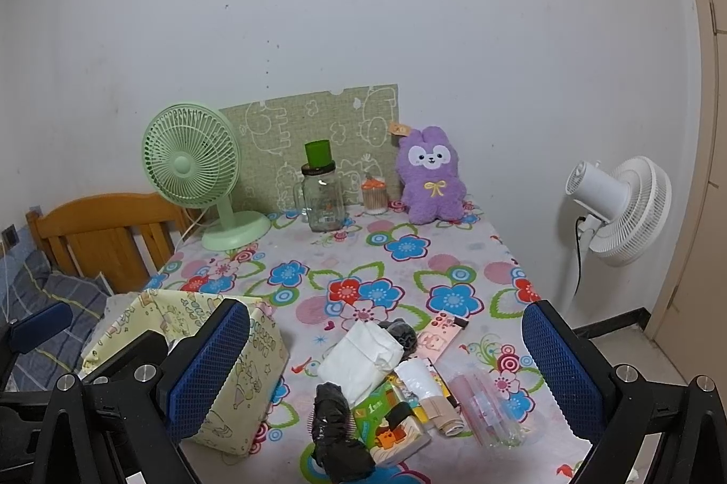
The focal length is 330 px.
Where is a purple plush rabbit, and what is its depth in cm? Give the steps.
Position in the image: (434, 177)
Endpoints: (401, 181), (458, 172)
Size in the image = √((458 − 401)² + (181 − 172)²) = 58 px
Actual size ≈ 12.5 cm
Distance = focal length × actual size / size in the image = 330 × 12.5 / 58 = 71.1 cm
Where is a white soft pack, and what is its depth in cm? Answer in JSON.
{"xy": [359, 358], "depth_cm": 31.5}
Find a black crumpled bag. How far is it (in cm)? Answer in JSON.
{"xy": [338, 433], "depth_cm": 23.7}
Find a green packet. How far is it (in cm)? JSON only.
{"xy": [388, 417], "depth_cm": 25.4}
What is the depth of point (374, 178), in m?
0.73
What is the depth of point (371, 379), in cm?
30.1
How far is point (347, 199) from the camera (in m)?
0.82
